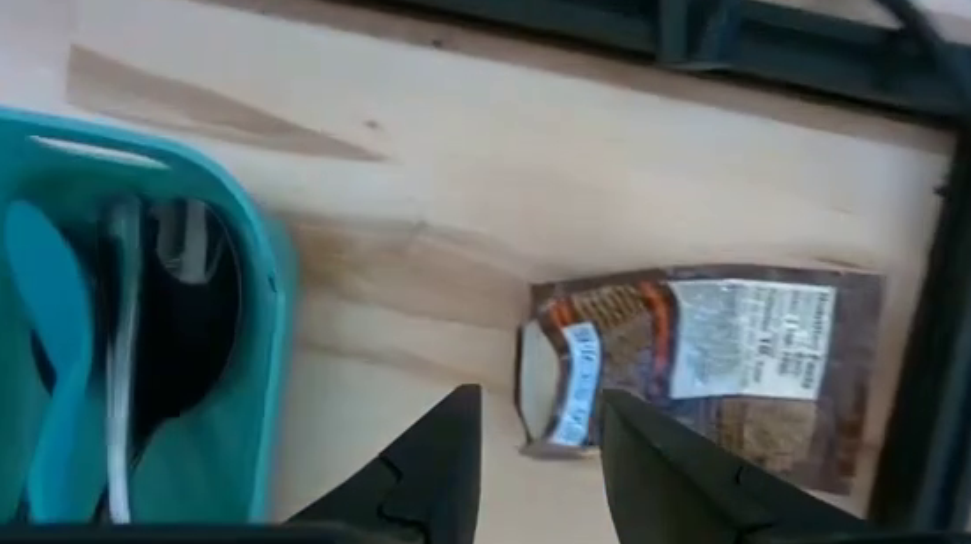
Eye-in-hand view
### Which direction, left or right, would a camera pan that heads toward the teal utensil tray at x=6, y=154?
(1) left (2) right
(1)

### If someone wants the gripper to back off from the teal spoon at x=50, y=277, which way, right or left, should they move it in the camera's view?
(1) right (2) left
(1)

